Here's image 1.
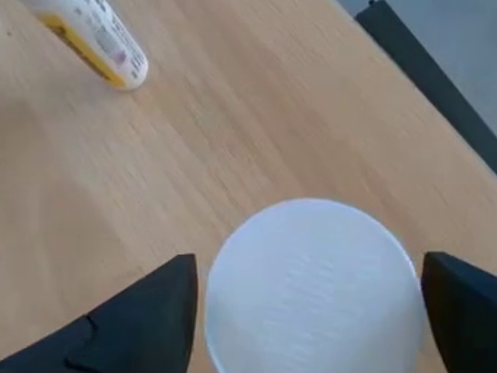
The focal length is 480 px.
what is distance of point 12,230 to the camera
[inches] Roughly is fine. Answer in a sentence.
It's 7 inches away.
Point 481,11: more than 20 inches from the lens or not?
yes
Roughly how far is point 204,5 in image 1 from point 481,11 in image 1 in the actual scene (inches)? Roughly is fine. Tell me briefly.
48 inches
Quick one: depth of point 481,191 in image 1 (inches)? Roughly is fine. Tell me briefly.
6 inches, roughly.
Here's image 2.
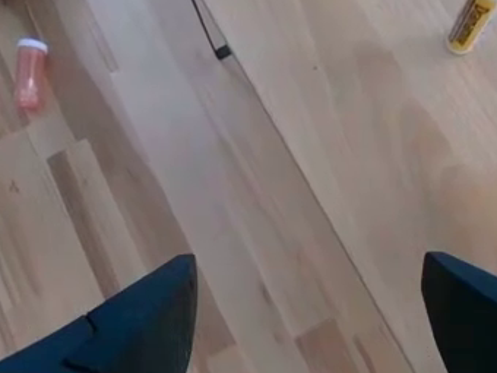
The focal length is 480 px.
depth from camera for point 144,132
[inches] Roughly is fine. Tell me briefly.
Maybe 17 inches.
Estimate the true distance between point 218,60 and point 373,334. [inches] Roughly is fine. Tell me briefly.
Looks like 11 inches.
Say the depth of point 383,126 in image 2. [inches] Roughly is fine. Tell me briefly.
10 inches or so.
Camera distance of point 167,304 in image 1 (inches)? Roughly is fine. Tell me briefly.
Roughly 3 inches from the viewpoint.
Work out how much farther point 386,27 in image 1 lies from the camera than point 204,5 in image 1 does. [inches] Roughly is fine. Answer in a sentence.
Point 386,27 in image 1 sits 23 inches further back.
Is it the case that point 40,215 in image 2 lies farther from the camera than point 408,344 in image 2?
yes
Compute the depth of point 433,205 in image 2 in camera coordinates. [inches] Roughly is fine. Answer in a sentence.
Its depth is about 10 inches.
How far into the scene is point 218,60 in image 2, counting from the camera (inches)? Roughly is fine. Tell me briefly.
Close to 18 inches.
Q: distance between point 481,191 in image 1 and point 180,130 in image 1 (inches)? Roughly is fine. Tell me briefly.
Around 4 inches.
